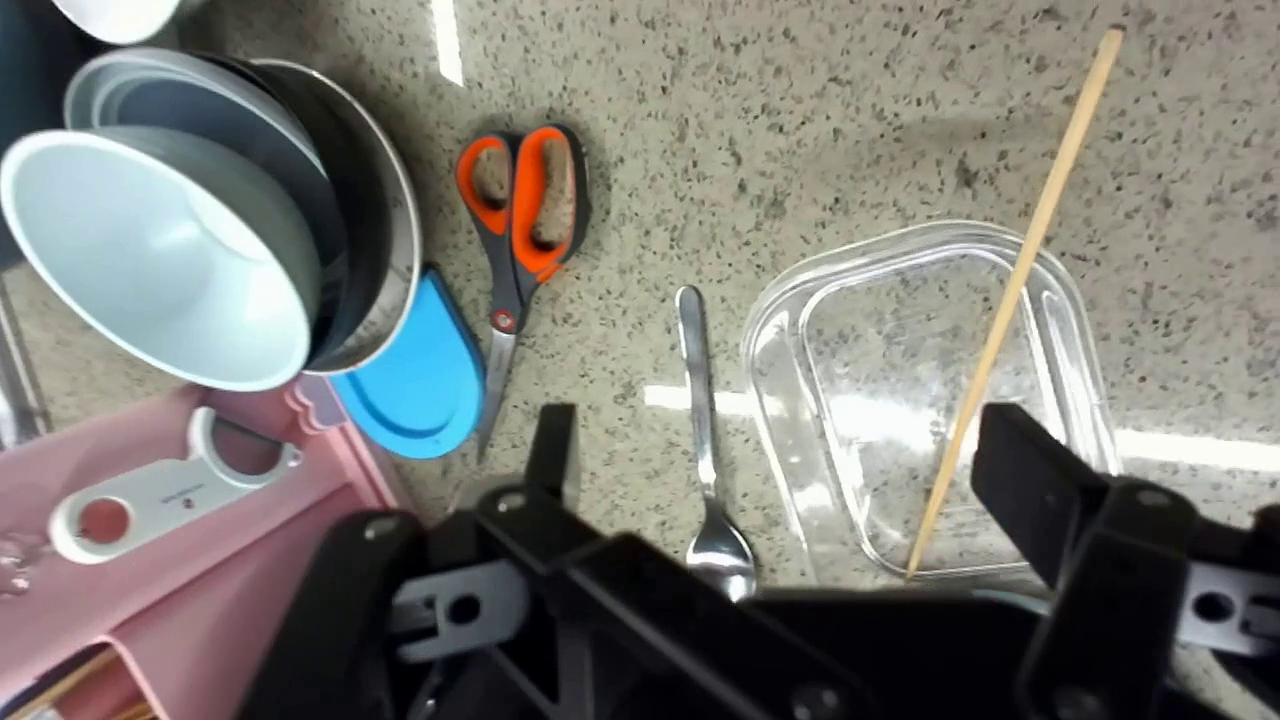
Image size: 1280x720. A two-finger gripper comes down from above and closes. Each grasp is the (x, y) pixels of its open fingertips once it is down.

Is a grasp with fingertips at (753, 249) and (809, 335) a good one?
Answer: Yes

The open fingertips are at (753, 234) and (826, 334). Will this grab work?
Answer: Yes

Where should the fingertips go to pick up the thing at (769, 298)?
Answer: [[769, 253], [817, 310]]

